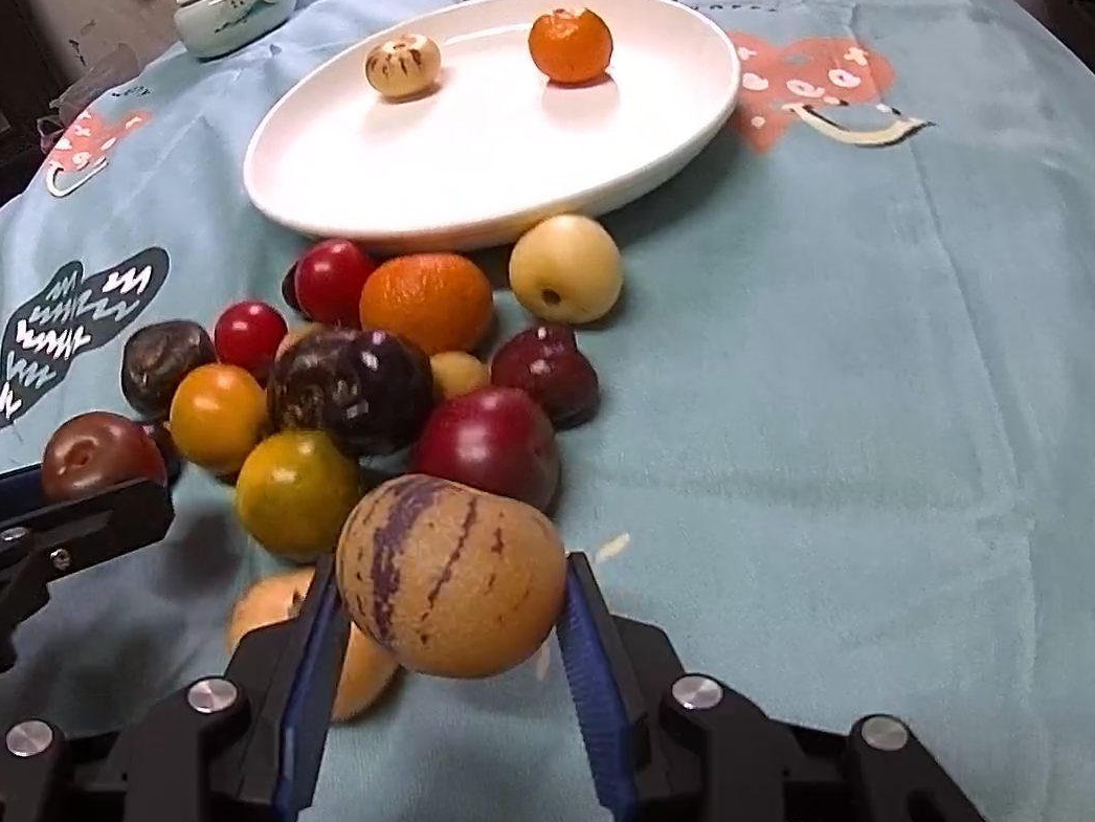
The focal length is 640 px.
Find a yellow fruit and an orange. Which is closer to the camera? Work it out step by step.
Yellow fruit: at (299, 488), depth ≈ 17.4 cm
Orange: at (427, 300), depth ≈ 20.6 cm
Depths: 17.4 < 20.6
Closer: yellow fruit
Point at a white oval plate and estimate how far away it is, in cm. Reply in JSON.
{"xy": [463, 168], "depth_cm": 29.3}
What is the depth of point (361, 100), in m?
0.364
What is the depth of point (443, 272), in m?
0.208
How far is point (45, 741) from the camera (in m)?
0.061
